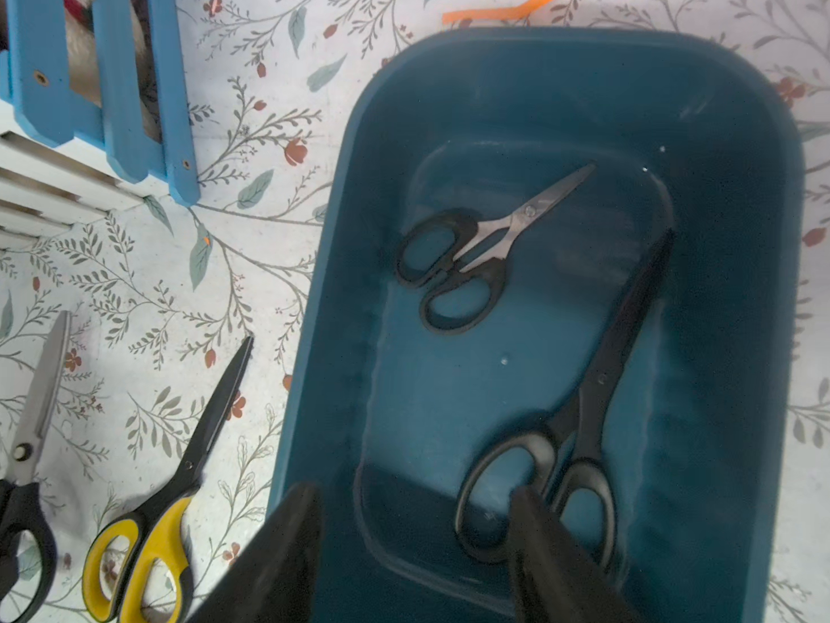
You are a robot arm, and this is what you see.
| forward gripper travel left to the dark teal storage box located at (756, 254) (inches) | 2.8 |
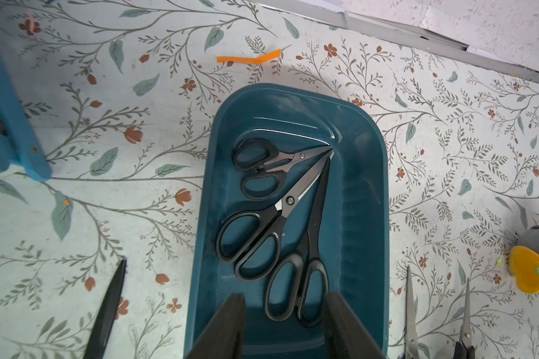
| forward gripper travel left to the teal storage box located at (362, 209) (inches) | 5.3 |
